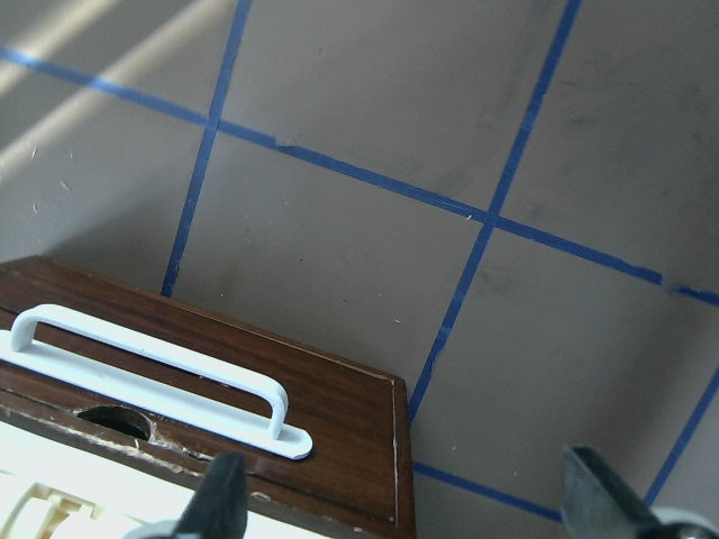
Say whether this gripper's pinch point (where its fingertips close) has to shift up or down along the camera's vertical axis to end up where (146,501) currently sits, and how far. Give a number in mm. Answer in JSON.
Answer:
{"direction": "down", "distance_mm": 50}

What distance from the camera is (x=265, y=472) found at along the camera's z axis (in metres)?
0.280

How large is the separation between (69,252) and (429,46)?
13.88 inches

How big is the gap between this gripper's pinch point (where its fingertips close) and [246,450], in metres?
0.157

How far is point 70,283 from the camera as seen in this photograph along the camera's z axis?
1.376ft

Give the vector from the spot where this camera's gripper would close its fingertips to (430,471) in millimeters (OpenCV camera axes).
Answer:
(53, 127, 324)

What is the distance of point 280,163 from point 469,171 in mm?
155

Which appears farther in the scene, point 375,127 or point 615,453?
point 615,453

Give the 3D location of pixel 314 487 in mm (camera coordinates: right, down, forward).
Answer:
(-25, 117, 281)

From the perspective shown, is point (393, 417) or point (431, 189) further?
point (431, 189)

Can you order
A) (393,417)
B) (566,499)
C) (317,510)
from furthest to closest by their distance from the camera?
(393,417) > (317,510) > (566,499)

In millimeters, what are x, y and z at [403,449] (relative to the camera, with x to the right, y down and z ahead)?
(29, 120, 351)

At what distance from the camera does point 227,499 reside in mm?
125

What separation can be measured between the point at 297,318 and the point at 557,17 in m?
0.318

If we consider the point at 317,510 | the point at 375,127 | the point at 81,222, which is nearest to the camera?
the point at 317,510

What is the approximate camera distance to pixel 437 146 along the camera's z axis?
420 millimetres

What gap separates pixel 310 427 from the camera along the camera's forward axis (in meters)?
0.338

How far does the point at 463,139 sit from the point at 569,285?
5.96 inches

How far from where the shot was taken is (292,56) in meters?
0.411

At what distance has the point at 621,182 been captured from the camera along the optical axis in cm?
41.8

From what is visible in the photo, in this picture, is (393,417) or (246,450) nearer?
(246,450)

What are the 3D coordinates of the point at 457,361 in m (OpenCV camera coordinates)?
(0.085, 0.079, 0.460)

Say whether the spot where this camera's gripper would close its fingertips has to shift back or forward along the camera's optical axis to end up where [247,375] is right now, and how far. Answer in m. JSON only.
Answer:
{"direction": "forward", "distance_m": 0.139}

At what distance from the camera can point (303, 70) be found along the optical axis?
413 mm

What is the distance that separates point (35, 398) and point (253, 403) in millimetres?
122

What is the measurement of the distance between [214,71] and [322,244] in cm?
16.4

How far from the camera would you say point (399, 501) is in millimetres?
295
